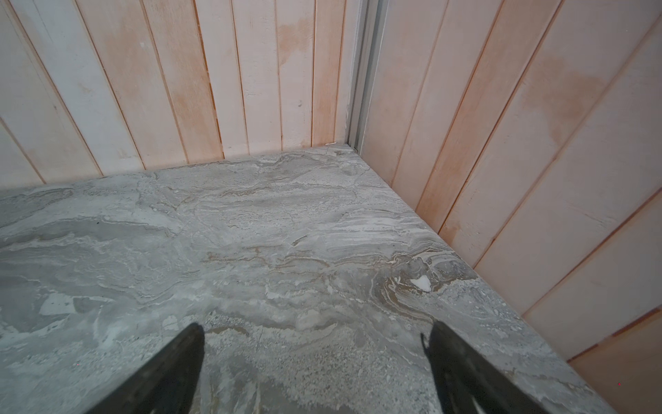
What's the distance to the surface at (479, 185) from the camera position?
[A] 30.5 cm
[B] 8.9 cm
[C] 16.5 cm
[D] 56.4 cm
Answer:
A
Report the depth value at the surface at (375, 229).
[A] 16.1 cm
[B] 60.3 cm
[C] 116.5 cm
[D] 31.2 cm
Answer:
D
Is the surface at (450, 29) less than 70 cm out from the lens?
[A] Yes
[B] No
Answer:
A
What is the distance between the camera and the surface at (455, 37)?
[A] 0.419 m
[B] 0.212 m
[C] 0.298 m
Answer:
C
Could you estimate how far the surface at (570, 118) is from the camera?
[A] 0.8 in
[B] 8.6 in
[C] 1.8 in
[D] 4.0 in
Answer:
B
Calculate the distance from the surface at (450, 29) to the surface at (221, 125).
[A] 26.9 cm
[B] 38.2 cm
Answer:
B
